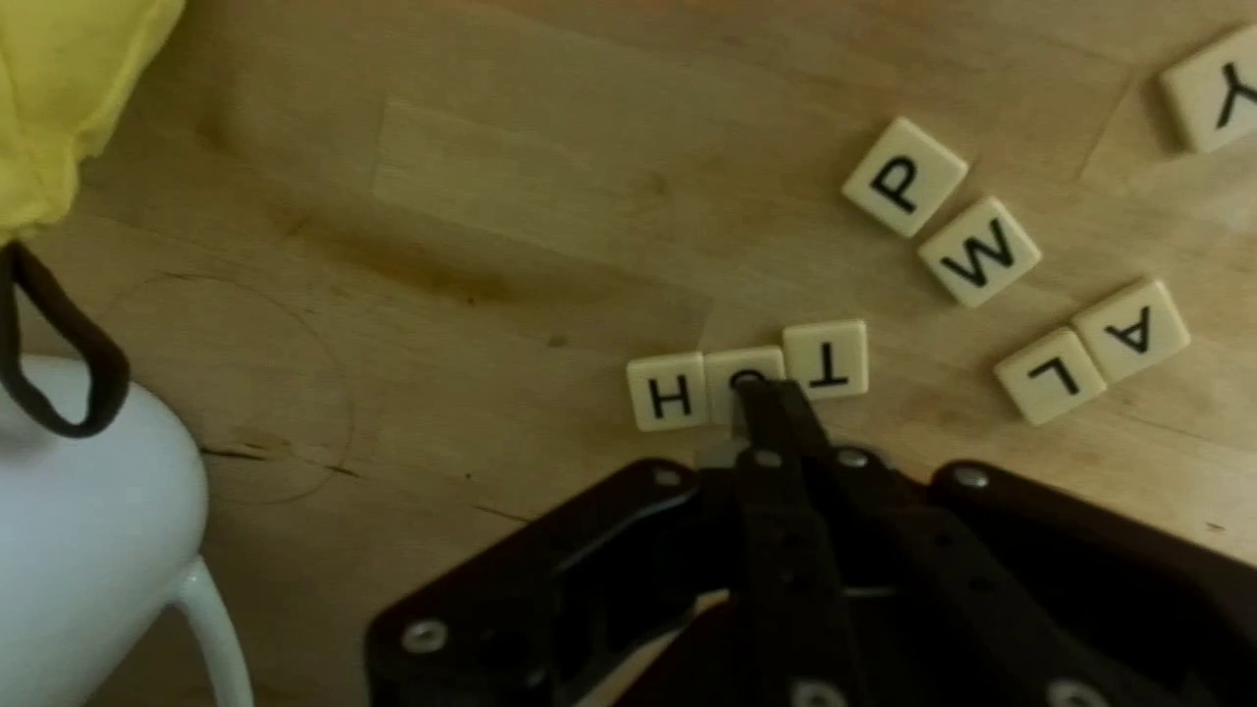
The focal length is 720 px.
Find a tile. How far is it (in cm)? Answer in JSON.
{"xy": [909, 173], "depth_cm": 14.9}
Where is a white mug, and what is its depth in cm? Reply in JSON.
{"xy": [102, 494], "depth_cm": 15.7}
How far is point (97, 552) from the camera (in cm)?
15.3
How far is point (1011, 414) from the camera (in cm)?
17.6
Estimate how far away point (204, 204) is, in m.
0.169
